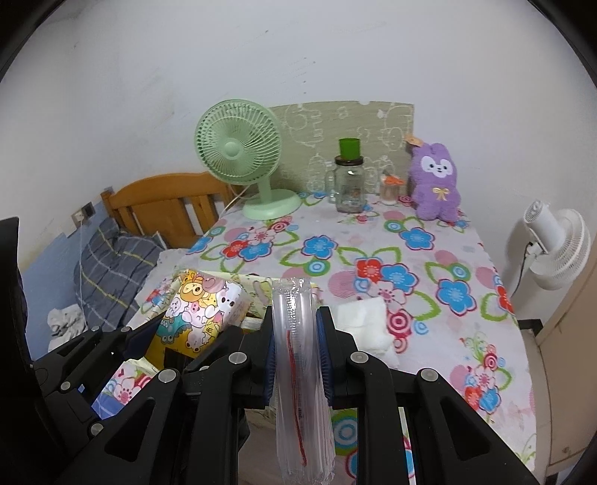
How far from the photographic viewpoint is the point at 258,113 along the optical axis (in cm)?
41.0

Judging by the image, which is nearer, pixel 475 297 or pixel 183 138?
pixel 475 297

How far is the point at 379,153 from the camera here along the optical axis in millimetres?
585

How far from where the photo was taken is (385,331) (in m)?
0.254

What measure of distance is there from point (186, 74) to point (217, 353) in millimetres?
857

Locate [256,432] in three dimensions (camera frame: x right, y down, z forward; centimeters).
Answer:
(-4.6, 20.5, 20.5)

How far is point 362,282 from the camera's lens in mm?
380

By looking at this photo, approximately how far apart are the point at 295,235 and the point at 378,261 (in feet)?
0.652

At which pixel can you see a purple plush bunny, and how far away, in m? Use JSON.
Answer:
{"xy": [435, 183], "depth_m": 0.473}

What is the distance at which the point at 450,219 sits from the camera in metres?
0.482

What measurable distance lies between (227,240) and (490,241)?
87.2 centimetres

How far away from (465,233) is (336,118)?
0.459 meters

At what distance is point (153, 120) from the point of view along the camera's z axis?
2.170 feet

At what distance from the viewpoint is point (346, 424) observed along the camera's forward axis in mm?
204

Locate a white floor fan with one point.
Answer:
(556, 246)

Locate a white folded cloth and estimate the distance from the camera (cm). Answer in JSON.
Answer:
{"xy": [368, 327], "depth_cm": 27.0}

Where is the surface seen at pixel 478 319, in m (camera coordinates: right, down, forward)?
(0.290, 0.102, 0.270)

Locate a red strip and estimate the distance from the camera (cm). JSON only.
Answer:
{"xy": [293, 369], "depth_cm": 8.8}

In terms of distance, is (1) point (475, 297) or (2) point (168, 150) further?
(2) point (168, 150)

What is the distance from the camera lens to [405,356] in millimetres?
259

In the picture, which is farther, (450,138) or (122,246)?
(122,246)
